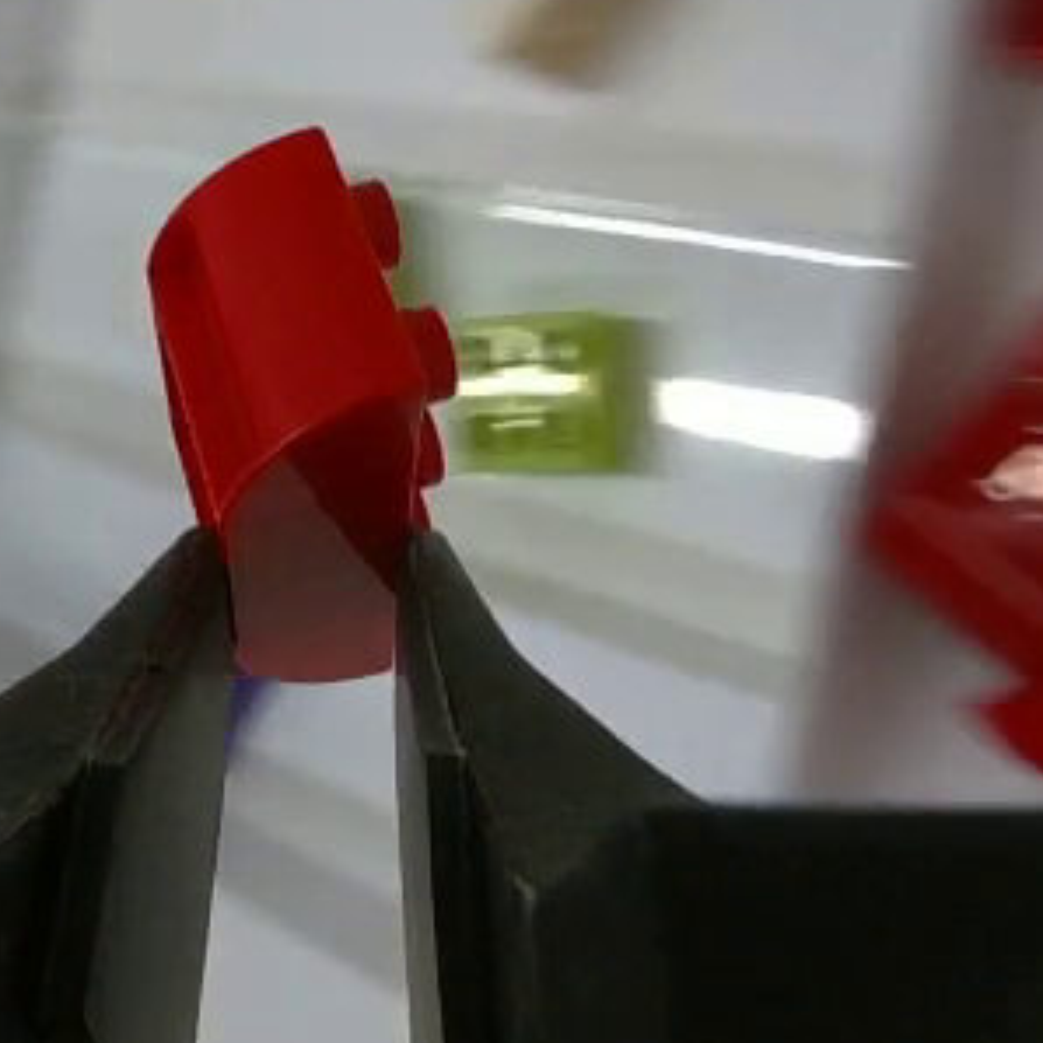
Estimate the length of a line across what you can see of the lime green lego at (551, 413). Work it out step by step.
Actual size ≈ 3.1 cm
Edge pixels: (551, 313), (551, 470)
Size in the image = 470 - 313 = 157 px
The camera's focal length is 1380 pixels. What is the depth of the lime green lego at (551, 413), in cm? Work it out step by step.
Depth = focal length · actual size / size in the image = 1380 · 3.1 / 157 = 27.2 cm
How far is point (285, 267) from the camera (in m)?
0.130
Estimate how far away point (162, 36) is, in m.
0.365
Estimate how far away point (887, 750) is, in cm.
24.6
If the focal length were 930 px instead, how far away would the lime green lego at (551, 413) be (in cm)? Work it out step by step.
Depth = focal length · actual size / size in the image = 930 · 3.1 / 157 = 18.4 cm
